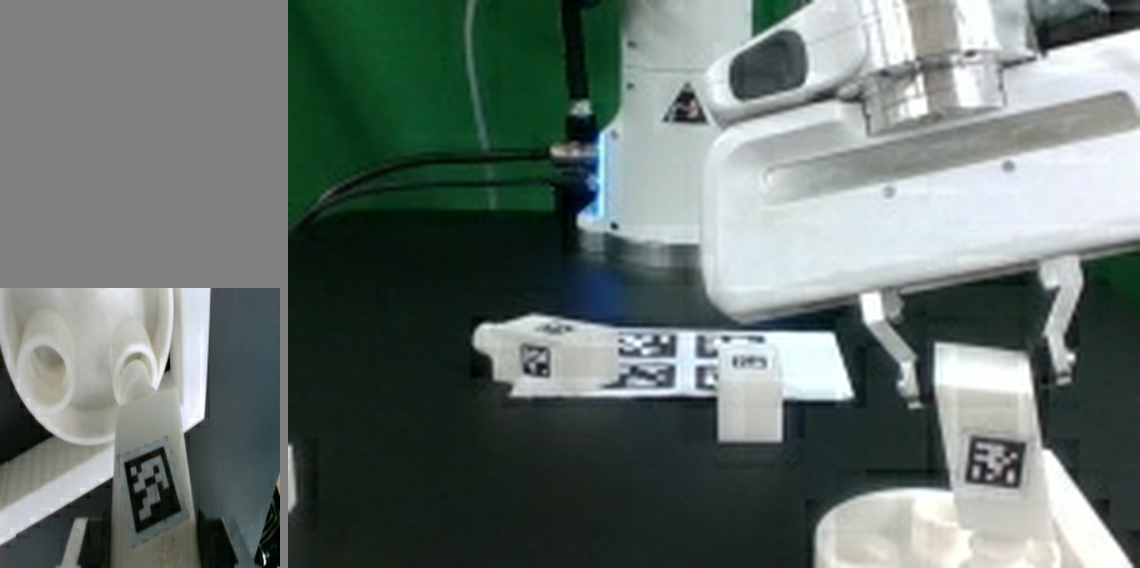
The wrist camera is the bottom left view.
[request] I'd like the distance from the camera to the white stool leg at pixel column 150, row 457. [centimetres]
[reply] 8.3 centimetres
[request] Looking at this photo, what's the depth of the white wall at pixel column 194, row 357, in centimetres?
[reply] 14.5 centimetres
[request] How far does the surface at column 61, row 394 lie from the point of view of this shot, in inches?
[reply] 5.4 inches
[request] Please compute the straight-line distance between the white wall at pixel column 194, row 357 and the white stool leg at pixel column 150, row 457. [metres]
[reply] 0.080 metres
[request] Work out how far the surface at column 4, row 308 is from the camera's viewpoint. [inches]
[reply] 4.2 inches
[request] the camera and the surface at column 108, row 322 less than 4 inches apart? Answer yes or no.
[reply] no
